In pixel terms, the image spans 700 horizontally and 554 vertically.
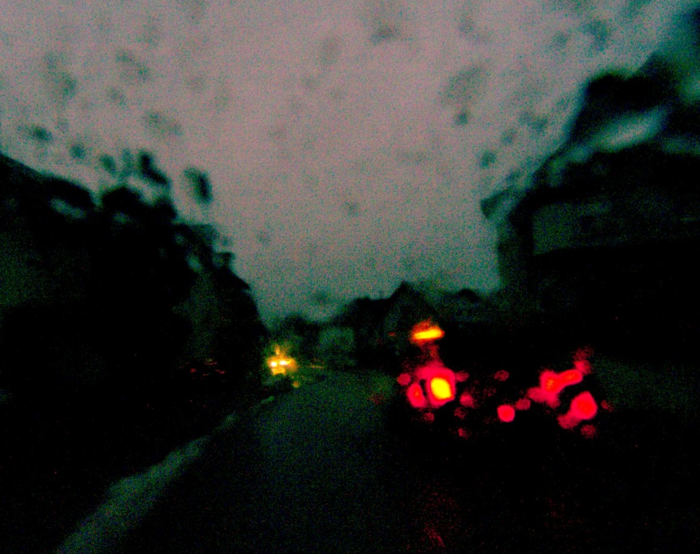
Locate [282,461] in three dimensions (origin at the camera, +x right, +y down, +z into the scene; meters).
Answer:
(-1.15, 3.13, 8.37)

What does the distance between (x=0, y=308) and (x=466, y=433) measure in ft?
36.1

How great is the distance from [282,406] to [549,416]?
1233cm

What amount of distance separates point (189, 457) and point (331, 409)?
893 cm

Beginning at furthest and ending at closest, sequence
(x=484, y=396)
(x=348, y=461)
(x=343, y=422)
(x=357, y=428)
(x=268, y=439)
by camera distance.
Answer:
1. (x=343, y=422)
2. (x=357, y=428)
3. (x=268, y=439)
4. (x=348, y=461)
5. (x=484, y=396)

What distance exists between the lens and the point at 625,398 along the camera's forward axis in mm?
12402

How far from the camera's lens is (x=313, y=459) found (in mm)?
8389

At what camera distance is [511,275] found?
91.1 ft

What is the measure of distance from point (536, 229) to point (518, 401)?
2202cm

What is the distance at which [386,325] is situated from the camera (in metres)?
59.1

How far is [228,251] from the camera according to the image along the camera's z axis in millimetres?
47888

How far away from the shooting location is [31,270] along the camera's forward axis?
12.7m

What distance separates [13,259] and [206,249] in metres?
23.6

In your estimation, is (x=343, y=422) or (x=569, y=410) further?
(x=343, y=422)

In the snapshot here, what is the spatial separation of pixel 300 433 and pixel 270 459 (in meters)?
3.24

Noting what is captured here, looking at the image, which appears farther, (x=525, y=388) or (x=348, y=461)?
(x=348, y=461)

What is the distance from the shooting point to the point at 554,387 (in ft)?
22.8

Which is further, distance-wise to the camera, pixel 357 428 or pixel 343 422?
pixel 343 422

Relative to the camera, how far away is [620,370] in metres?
12.6

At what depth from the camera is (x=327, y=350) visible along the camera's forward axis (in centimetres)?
7816

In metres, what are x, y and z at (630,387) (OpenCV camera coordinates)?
(5.89, 2.48, 12.22)

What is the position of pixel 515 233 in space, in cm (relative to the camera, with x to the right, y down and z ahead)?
(771, -182, 2778)

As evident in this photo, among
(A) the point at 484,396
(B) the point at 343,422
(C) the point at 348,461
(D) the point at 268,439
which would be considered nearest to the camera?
(A) the point at 484,396
